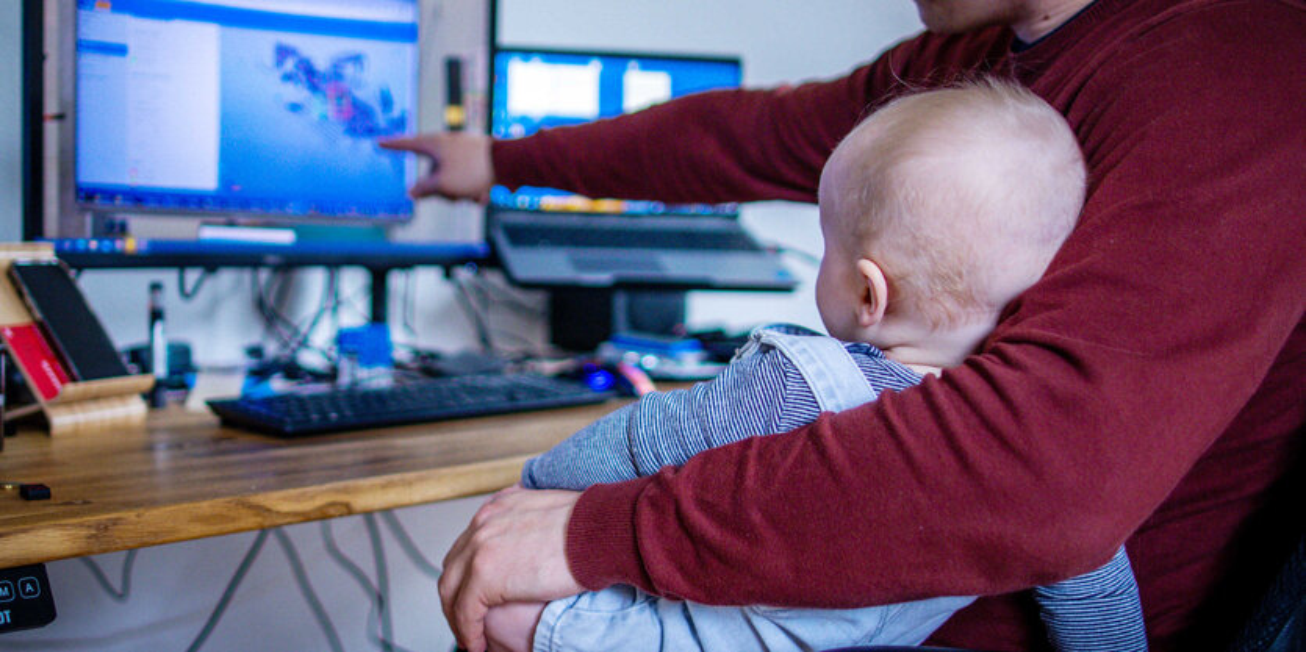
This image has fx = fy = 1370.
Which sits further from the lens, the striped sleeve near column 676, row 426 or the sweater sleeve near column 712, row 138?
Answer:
The sweater sleeve.
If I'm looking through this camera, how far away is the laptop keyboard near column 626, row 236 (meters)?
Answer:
1.69 metres.
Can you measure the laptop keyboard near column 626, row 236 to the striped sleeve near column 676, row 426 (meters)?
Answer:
0.74 metres.
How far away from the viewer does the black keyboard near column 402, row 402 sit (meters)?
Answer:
1.23 metres.
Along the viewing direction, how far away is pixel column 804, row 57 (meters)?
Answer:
2.06 metres.
